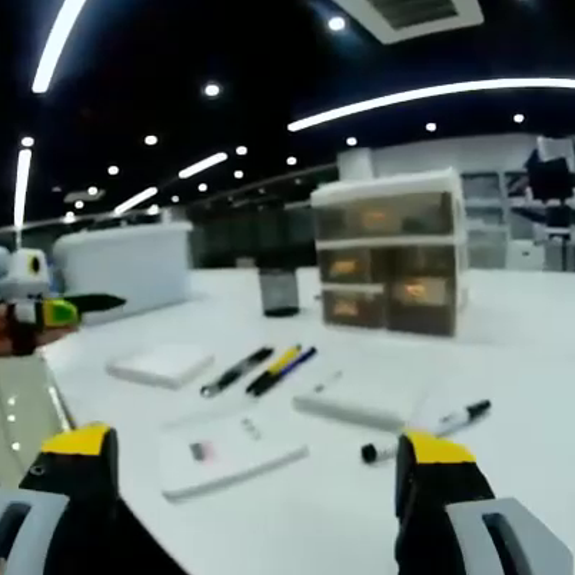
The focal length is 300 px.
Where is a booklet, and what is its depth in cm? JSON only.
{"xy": [232, 454], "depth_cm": 20.3}
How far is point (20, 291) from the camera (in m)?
0.300
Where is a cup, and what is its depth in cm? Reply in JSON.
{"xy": [279, 292], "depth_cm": 60.7}
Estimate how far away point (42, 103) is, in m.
2.261
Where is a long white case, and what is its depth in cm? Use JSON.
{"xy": [349, 406], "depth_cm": 24.3}
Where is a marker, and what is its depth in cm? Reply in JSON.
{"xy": [454, 419], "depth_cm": 19.4}
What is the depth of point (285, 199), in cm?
542.8
